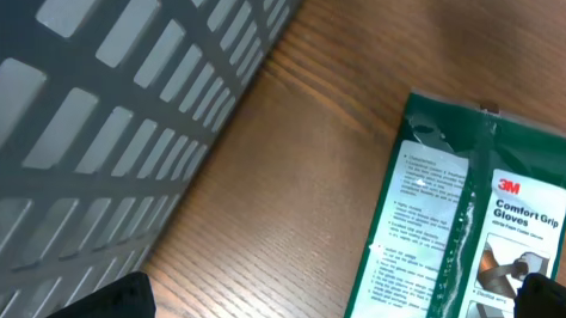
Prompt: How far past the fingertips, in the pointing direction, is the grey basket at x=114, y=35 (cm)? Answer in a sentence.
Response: Depth-wise, along the approach, the grey basket at x=114, y=35 lies in front of the fingers by 4.6 centimeters.

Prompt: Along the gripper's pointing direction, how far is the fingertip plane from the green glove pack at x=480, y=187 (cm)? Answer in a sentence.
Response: In the pointing direction, the distance still to close between the jaws and the green glove pack at x=480, y=187 is 17.1 centimeters.

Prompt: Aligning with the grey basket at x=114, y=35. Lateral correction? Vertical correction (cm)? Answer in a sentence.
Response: To point right at the grey basket at x=114, y=35, I need to shift 6.4 centimeters to the left and 5.5 centimeters up.

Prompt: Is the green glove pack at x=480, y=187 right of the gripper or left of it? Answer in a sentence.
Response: With the gripper as reference, the green glove pack at x=480, y=187 sits to the right.

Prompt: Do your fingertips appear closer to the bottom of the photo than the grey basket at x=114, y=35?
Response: Yes.

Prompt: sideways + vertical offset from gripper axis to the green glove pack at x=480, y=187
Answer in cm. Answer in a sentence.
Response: To line the gripper up with the green glove pack at x=480, y=187 in its own frame, it should move 10.6 centimeters to the right and 7.1 centimeters down.

